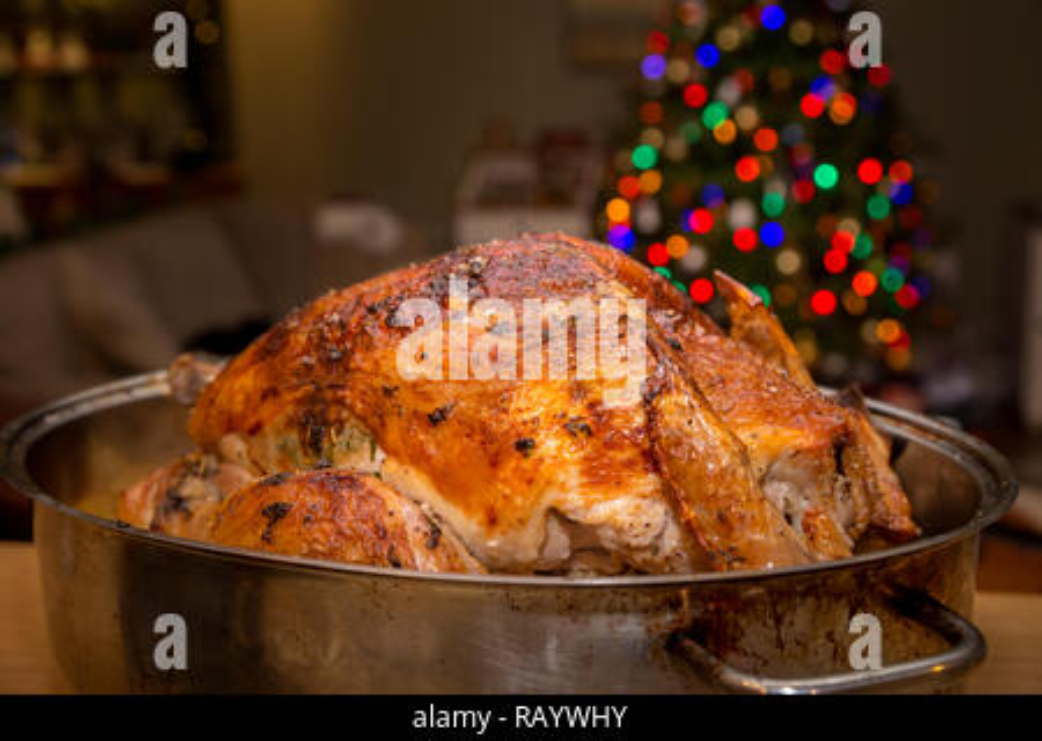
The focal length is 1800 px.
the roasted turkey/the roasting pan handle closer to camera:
The roasting pan handle
